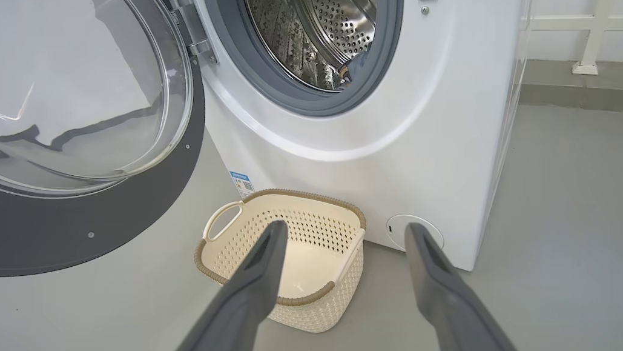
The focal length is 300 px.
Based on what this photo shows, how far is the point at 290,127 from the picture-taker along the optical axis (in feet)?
1.750

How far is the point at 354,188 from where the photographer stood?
1.653ft

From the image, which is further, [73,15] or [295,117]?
[295,117]

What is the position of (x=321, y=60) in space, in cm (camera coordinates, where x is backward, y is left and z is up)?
(-62.3, -2.1, 23.8)

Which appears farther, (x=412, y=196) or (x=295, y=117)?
(x=295, y=117)

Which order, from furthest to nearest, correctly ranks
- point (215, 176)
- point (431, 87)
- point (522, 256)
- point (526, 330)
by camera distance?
point (215, 176), point (522, 256), point (526, 330), point (431, 87)

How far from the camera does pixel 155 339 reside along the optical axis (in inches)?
21.59

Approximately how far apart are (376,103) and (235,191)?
571 millimetres

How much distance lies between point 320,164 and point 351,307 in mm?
248

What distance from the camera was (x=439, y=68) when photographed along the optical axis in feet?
1.057

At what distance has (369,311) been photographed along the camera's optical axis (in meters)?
0.479

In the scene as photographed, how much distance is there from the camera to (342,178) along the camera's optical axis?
508 mm

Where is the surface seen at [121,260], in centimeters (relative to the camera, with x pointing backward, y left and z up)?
(-74.5, 45.6, -20.5)

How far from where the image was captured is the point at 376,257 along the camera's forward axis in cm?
55.9

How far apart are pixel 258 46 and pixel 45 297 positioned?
2.474ft

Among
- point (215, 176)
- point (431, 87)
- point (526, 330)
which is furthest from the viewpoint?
point (215, 176)

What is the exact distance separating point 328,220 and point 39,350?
625 millimetres

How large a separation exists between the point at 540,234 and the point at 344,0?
23.49 inches

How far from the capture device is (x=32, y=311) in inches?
26.92

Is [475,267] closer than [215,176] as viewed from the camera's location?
Yes

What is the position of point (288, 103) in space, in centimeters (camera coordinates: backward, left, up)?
(-50.6, 3.8, 12.1)

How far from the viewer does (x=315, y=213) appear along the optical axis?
575 mm

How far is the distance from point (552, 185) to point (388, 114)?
0.460 metres
